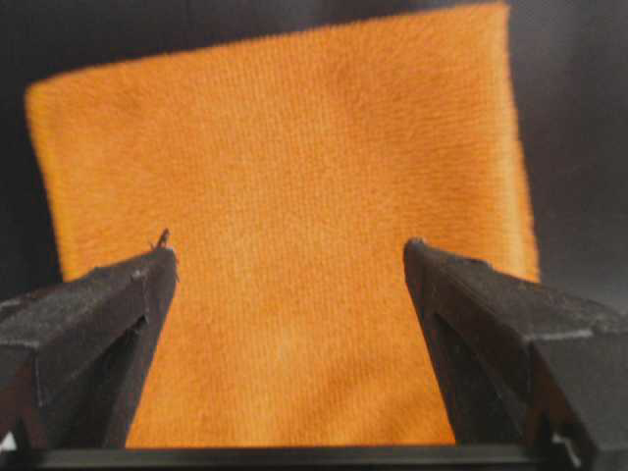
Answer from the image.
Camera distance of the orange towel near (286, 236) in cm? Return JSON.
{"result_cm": 20.2}
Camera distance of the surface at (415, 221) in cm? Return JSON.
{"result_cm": 19.8}
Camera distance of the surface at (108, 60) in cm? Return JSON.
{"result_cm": 20.4}
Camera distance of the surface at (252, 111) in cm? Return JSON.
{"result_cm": 19.7}
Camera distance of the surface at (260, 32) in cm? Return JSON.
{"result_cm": 19.8}
